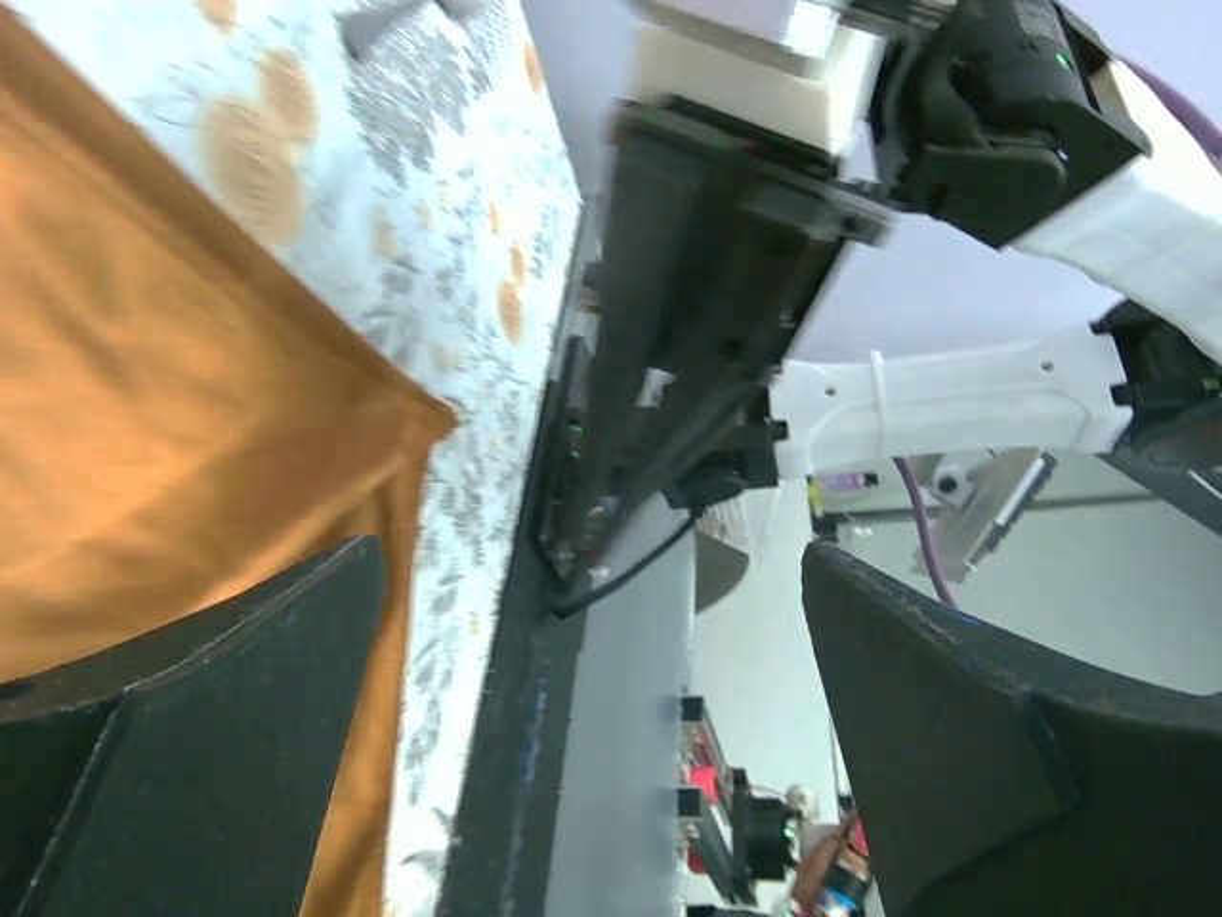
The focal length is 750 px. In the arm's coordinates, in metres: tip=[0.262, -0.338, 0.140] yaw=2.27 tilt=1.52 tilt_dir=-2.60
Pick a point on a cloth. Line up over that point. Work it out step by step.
Cloth: pixel (201, 428)
Spot straight below the gripper: (129, 607)
Offset right in the image: about 0.002 m
Offset up in the image: about 0.052 m
Image right, in the arm's axes = (cos(yaw), sin(yaw)) = (cos(2.27), sin(2.27)) = (-0.644, 0.765)
Image up, in the arm's axes = (-sin(yaw), cos(yaw)) = (-0.765, -0.644)
Move = offset right * image right + offset up * image up = 0.002 * (-0.644, 0.765) + 0.052 * (-0.765, -0.644) = (-0.041, -0.032) m
Target = tip + move = (0.262, -0.338) + (-0.041, -0.032) = (0.221, -0.370) m
Length of the move = sqrt((-0.041)^2 + (-0.032)^2) = 0.052 m
Lined up to begin with (within 0.02 m)? 0.052 >= 0.02, so no
